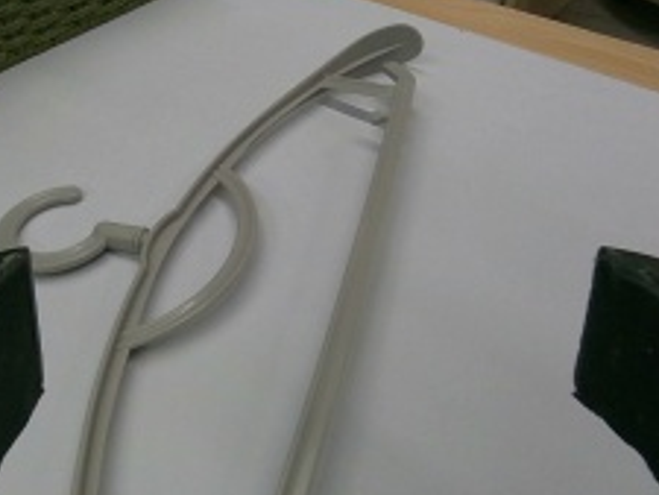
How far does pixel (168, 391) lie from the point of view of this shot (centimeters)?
24.8 cm

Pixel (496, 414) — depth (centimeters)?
24.9 cm

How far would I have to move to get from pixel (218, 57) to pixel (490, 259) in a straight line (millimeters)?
240 mm

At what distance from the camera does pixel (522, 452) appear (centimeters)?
23.9 cm

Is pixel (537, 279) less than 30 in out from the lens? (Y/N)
Y

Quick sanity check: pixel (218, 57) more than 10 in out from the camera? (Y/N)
Y

